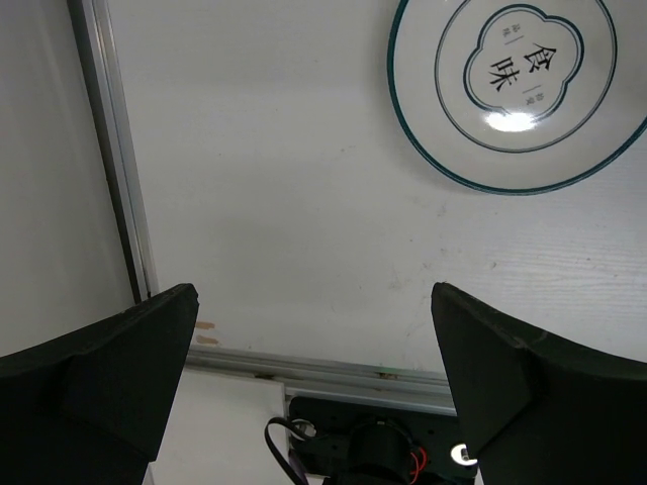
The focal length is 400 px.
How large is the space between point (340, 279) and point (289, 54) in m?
0.195

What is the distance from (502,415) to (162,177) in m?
0.358

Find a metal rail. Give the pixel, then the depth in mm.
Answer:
(333,365), 403 mm

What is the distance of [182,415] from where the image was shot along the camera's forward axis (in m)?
0.467

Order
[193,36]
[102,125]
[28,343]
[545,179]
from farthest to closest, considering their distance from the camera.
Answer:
1. [102,125]
2. [28,343]
3. [193,36]
4. [545,179]

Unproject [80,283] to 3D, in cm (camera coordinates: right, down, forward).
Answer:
(-26.2, 3.7, 41.7)

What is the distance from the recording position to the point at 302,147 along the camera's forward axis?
33.3 cm

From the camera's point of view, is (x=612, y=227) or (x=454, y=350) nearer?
(x=454, y=350)

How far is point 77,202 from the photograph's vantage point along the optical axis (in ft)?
1.345

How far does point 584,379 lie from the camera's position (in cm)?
6.1

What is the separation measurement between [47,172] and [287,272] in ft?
0.816

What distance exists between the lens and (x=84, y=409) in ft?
0.274

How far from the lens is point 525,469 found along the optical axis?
8.2cm

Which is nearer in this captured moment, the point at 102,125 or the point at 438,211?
the point at 438,211

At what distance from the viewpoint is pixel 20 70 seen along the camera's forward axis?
346 millimetres

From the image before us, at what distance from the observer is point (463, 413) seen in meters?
0.116

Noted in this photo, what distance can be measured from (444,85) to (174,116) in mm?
229

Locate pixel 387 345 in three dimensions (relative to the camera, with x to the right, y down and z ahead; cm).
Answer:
(5.9, 9.3, 38.1)
